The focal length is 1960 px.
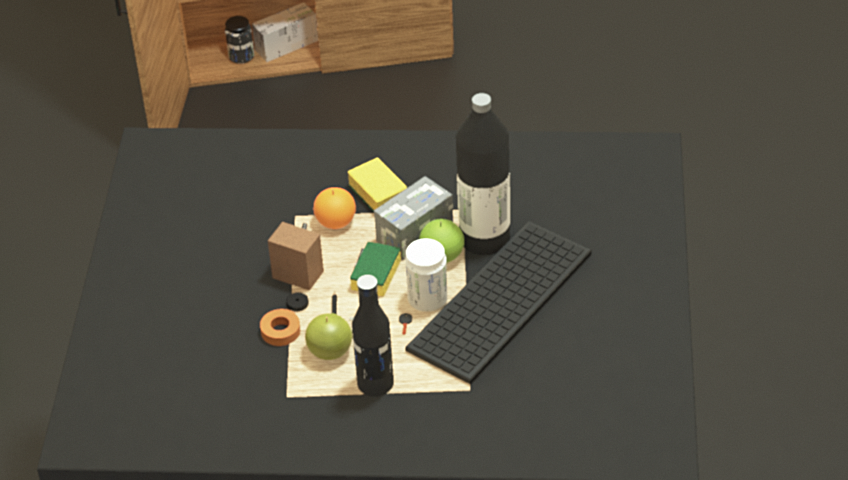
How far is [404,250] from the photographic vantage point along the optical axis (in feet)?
10.970

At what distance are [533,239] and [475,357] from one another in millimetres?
288

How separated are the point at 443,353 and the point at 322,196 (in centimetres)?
39.3

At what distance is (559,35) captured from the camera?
5.276 m

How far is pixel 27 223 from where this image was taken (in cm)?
483.0

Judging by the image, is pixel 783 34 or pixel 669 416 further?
pixel 783 34

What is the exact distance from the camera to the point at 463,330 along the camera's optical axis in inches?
126.47

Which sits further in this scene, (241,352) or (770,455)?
(770,455)

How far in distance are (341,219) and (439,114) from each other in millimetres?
1716

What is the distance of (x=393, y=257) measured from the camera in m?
3.319

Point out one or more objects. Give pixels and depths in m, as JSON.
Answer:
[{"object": "sponge", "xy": [377, 265], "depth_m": 3.307}, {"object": "jar", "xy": [426, 275], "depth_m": 3.201}]

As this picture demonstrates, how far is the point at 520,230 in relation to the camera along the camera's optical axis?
3.379 meters

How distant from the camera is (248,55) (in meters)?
5.206

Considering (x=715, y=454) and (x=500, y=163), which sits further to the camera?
(x=715, y=454)

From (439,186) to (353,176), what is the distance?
174mm

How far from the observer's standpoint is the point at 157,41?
189.44 inches

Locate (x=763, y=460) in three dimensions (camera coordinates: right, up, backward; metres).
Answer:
(0.727, -0.472, -4.208)

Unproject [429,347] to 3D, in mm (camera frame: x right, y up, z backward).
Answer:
(9, -174, -3188)
